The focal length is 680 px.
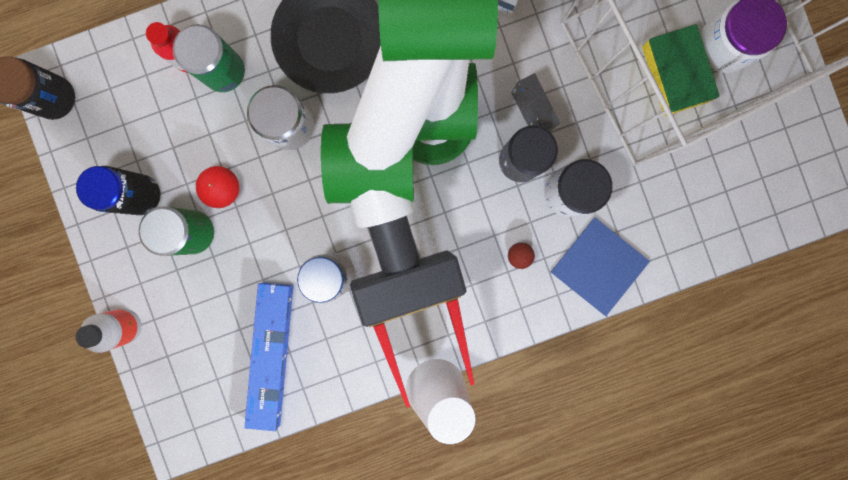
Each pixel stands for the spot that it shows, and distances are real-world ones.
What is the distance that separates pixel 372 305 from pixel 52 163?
569mm

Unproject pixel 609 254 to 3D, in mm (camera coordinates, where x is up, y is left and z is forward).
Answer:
(-22, -276, 1016)

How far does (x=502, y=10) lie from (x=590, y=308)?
1.512 feet

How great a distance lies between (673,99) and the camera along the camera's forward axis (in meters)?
0.985

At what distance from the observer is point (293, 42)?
3.334ft

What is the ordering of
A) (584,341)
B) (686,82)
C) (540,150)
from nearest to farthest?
(540,150) → (686,82) → (584,341)

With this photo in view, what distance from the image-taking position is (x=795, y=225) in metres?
1.023

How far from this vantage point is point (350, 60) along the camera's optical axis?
3.343ft

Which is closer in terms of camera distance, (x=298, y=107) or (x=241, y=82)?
(x=298, y=107)

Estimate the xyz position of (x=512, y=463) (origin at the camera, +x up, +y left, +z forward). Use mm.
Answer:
(-598, -237, 1825)

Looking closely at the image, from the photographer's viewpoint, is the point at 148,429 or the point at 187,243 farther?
the point at 148,429

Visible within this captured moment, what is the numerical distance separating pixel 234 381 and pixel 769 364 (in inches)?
57.36

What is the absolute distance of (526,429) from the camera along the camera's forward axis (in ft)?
5.989

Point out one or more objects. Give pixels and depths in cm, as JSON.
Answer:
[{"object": "plate", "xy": [326, 42], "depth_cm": 101.9}, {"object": "can", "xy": [208, 58], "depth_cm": 90.1}]

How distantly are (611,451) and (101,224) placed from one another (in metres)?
1.401

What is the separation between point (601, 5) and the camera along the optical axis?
3.357 ft

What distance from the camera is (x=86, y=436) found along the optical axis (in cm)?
182.5

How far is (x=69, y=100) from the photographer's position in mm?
1002
